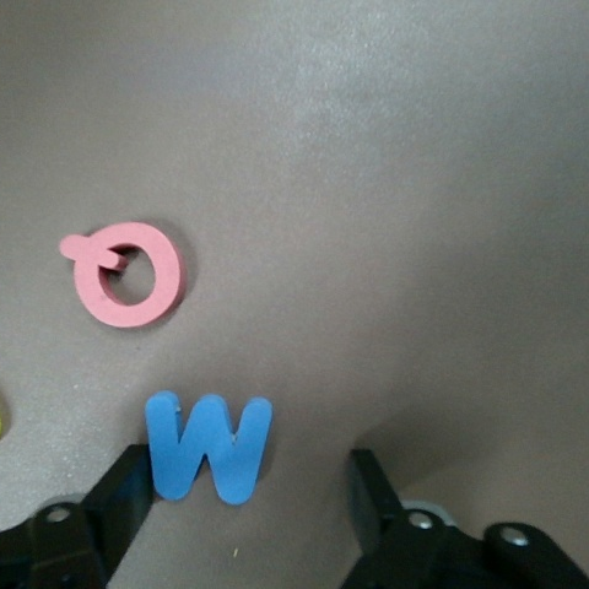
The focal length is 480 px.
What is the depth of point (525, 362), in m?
0.147
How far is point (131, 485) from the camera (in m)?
0.137
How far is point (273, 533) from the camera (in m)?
0.149
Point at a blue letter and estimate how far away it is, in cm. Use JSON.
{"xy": [209, 444], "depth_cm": 14.3}
